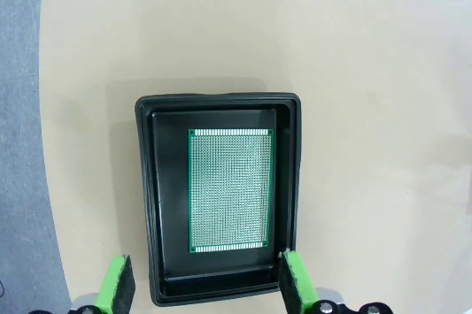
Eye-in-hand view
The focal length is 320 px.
(1) Based on real dimensions, which is larger, the shallow black rectangular plastic tray near (183,277) or the perforated green board near (230,161)?
[1] the shallow black rectangular plastic tray [2] the perforated green board
Solution: 1
(2) Moving the perforated green board near (230,161) toward the shallow black rectangular plastic tray near (183,277): up or down, as seen in the picture?
[1] down [2] up
Solution: 1
